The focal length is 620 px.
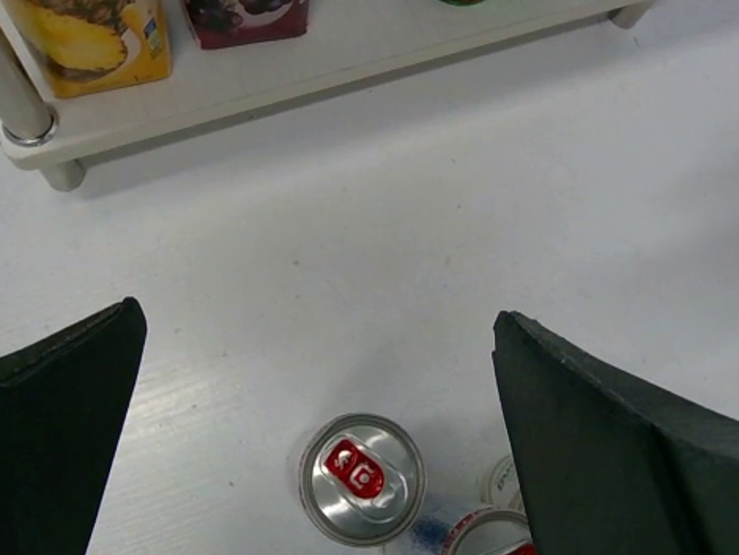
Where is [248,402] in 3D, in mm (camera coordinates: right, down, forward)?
(-75, 76, 378)

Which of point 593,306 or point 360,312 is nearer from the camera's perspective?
point 360,312

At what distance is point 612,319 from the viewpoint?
0.44 meters

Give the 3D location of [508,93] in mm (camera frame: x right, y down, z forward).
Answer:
(106, -142, 473)

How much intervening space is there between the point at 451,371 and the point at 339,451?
0.17 m

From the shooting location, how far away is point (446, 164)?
44.7 centimetres

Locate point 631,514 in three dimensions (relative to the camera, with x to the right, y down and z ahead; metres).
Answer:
(0.034, 0.031, 0.083)

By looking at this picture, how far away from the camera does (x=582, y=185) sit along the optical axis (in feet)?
1.51

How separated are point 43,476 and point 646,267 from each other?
43.5cm

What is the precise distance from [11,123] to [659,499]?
35.2 centimetres

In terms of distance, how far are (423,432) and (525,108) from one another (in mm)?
256

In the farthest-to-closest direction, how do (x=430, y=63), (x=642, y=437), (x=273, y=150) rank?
(x=430, y=63) → (x=273, y=150) → (x=642, y=437)

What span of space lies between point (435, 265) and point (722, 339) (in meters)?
0.21

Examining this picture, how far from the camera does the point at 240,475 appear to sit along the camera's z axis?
0.37m

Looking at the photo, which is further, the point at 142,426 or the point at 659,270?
the point at 659,270

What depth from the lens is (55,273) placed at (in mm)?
380

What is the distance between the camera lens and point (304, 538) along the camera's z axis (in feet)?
1.19

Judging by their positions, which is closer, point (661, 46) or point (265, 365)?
point (265, 365)

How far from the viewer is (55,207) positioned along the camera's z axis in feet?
1.28

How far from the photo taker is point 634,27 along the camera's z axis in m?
0.51

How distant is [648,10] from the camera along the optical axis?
1.712ft

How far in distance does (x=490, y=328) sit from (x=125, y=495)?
0.815ft

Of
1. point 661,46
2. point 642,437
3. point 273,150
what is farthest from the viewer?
point 661,46
